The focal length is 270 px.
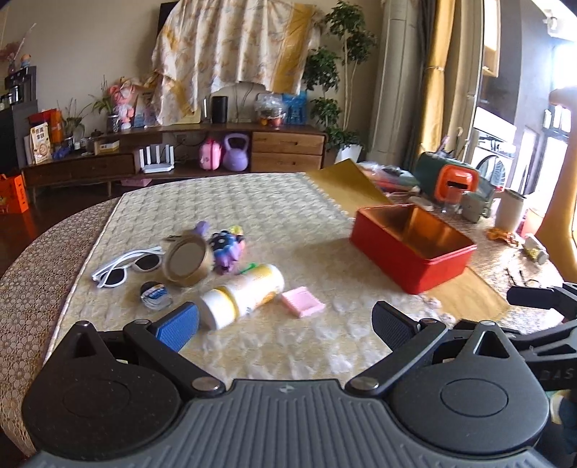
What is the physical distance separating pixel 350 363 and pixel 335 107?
1969 millimetres

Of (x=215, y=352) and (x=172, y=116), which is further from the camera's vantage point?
(x=172, y=116)

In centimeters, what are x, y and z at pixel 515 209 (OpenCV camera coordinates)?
(67.9, -8.9, 57.8)

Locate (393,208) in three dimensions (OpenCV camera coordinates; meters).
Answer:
(0.223, -0.064, 0.529)

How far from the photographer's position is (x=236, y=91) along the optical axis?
6.063ft

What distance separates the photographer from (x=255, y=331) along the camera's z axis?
1.003ft

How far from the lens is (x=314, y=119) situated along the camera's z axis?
6.460 ft

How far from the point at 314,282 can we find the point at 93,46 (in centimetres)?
246.4

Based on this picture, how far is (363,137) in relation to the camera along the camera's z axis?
199.2 centimetres

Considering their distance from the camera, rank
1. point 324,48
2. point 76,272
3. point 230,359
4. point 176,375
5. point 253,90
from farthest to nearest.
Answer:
point 253,90 > point 324,48 > point 76,272 > point 230,359 > point 176,375

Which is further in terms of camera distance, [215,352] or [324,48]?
[324,48]

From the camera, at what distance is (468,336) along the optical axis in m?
0.073

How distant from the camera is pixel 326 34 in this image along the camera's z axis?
1.577 metres

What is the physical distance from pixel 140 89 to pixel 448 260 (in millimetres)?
2182

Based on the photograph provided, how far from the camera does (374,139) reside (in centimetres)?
189.3

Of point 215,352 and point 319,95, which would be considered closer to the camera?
point 215,352

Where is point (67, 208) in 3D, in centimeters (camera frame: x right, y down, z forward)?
(-160.2, -23.0, 149.8)

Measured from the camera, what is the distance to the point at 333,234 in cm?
52.7

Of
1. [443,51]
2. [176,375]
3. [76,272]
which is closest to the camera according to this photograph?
[176,375]

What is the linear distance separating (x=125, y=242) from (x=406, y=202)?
740 millimetres

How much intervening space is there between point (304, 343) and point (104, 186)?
218.7cm

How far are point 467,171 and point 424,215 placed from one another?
0.358m

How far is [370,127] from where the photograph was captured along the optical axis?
1.904 m
